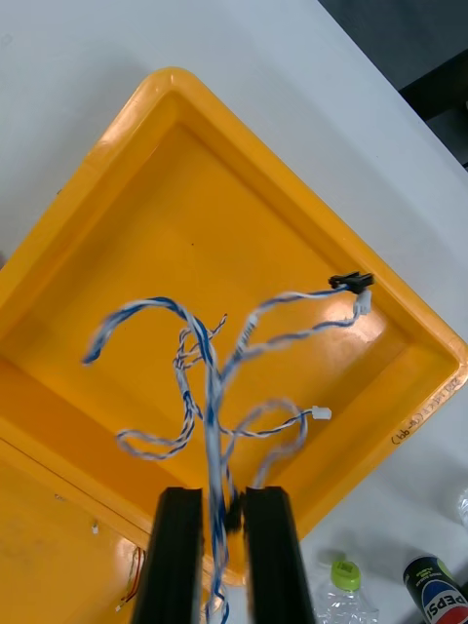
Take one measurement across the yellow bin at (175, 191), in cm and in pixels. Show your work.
Actual span: about 31.6 cm
Opposite edges: (54, 487), (328, 207)
Apparent span = sqrt((328 - 54)^2 + (487 - 207)^2) = 392 px
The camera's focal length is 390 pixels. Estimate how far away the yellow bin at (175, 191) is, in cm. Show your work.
Distance from the camera = focal length * actual span / apparent span = 390 * 31.6 / 392 = 31.4 cm
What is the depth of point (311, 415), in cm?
39.4
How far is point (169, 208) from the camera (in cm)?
33.8
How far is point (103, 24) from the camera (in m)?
0.304
